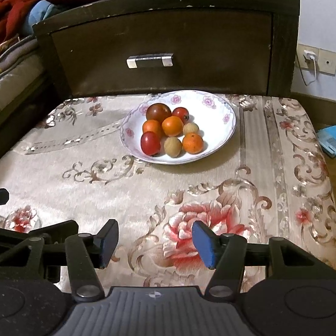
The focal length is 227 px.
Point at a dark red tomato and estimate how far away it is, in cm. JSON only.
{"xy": [158, 111], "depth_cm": 35.3}
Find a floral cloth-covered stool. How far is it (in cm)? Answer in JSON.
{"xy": [216, 196], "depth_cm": 27.6}
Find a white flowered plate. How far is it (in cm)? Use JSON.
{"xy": [219, 109], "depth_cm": 35.4}
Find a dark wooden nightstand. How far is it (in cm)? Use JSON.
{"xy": [164, 46], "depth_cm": 37.5}
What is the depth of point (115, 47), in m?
0.398
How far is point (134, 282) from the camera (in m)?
0.223
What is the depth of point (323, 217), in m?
0.214
